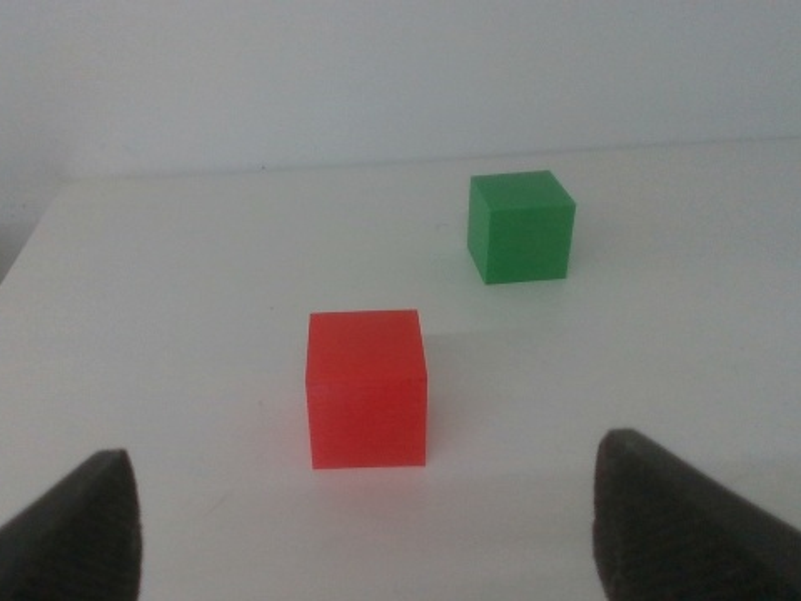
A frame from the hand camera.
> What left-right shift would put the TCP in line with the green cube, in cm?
9.2 centimeters to the right.
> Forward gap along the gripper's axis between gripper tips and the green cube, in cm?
About 30.6 centimeters.
